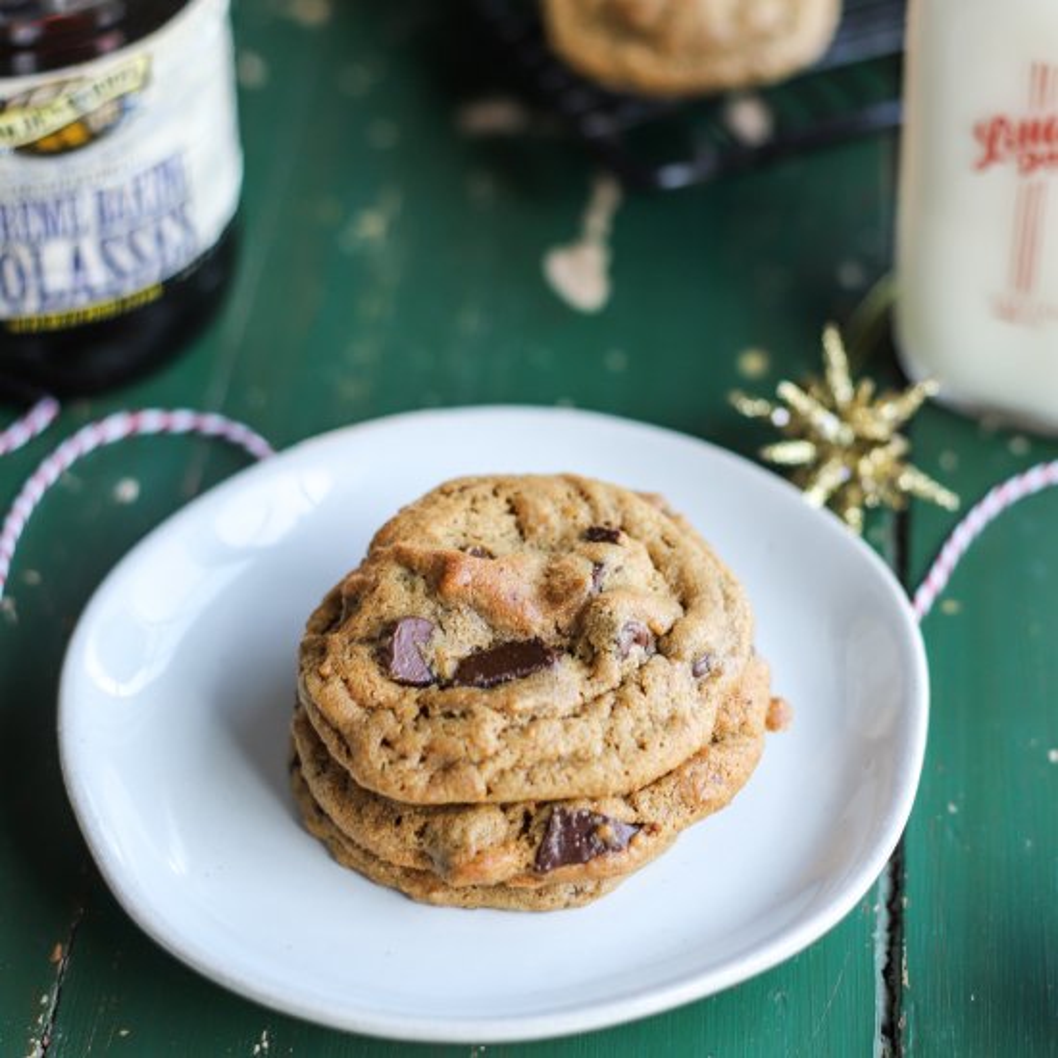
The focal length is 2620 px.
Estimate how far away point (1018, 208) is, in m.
0.55
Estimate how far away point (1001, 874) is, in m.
0.50
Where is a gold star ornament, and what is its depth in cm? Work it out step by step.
Location: (847, 439)
Edges: (778, 387), (955, 508)
Size in pixels = √((955 − 778)² + (508 − 387)²) = 214 px
True size ≈ 4.6 cm
Depth = focal length × true size / size in pixels = 2620 × 4.6 / 214 = 56.3 cm
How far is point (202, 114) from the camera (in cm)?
55.9
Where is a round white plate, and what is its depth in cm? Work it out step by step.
Location: (399, 955)
Edges: (60, 739), (922, 747)
Size in pixels = √((922 − 60)² + (747 − 739)²) = 862 px
True size ≈ 16.0 cm
Depth = focal length × true size / size in pixels = 2620 × 16.0 / 862 = 48.6 cm
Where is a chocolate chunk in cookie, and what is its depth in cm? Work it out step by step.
Location: (504, 662)
Edges: (453, 676), (556, 651)
Size in pixels = √((556 − 453)² + (676 − 651)²) = 106 px
True size ≈ 1.9 cm
Depth = focal length × true size / size in pixels = 2620 × 1.9 / 106 = 47.0 cm
